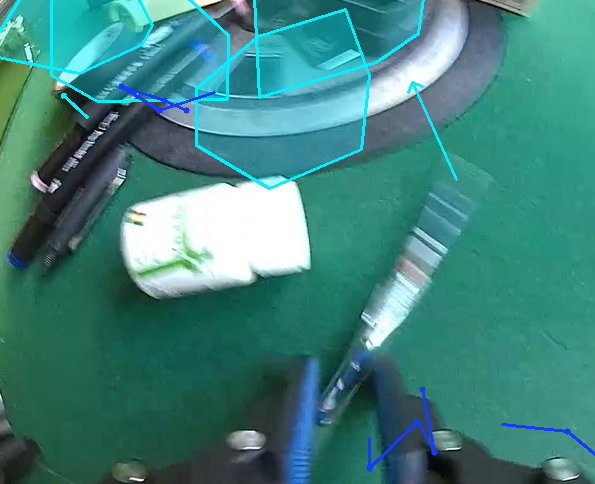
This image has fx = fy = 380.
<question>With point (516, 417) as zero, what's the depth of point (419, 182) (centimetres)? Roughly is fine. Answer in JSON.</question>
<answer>{"result_cm": 3}</answer>
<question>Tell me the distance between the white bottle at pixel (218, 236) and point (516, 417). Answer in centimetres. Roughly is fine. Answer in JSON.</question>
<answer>{"result_cm": 12}</answer>
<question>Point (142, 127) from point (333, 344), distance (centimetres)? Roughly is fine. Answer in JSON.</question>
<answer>{"result_cm": 14}</answer>
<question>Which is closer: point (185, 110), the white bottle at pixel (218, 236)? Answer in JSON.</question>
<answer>{"result": "white bottle at pixel (218, 236)"}</answer>
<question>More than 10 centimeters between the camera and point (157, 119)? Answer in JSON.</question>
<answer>{"result": true}</answer>
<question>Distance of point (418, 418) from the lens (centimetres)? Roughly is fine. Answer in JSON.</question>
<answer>{"result_cm": 9}</answer>
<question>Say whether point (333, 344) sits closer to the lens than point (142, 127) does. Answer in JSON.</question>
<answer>{"result": true}</answer>
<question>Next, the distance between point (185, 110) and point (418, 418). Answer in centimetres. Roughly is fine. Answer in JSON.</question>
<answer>{"result_cm": 16}</answer>
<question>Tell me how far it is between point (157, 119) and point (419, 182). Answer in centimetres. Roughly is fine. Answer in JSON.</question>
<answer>{"result_cm": 13}</answer>
